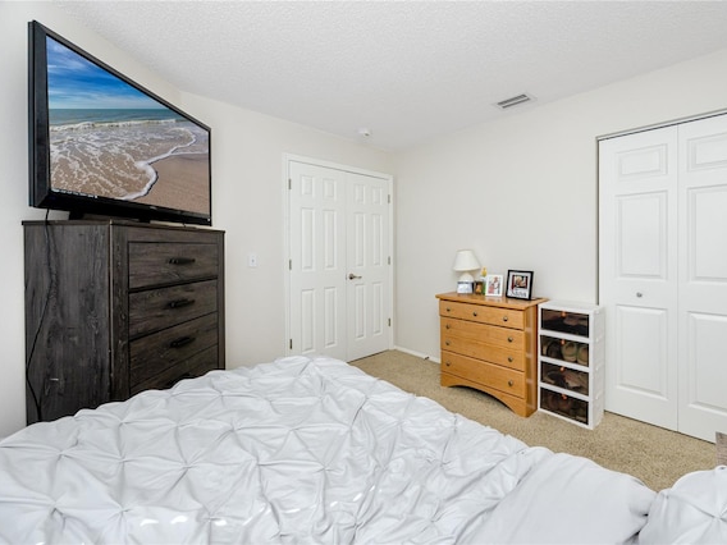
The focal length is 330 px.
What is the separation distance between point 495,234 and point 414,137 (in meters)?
1.39

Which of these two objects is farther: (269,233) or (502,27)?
(269,233)

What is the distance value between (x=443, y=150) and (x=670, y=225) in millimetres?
2075

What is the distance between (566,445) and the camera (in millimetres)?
2116

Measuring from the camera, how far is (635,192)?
2.33m

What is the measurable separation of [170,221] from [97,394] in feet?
3.74

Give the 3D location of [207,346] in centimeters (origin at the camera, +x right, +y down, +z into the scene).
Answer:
(-99, 47, 216)

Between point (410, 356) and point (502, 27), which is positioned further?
point (410, 356)

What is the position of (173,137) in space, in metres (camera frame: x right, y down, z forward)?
(-1.21, -0.87, 2.18)

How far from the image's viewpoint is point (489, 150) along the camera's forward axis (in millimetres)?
3142

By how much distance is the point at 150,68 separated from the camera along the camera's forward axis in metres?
2.29

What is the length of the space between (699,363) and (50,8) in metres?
4.24

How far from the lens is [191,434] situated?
1.02m

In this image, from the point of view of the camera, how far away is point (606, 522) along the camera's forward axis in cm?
65

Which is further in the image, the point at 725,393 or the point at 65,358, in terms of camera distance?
the point at 725,393

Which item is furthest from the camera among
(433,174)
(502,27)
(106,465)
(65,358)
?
(433,174)

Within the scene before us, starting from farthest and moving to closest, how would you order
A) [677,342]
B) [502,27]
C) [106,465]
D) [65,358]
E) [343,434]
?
[677,342] > [502,27] > [65,358] > [343,434] > [106,465]

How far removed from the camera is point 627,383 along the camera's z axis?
2.41 metres

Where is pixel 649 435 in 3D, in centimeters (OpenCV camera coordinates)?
(192, 110, 218)

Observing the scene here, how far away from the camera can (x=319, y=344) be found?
3.50 metres

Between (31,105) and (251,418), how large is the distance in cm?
156

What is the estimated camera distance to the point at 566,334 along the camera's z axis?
7.87ft

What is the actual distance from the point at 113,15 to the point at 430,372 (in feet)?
11.5
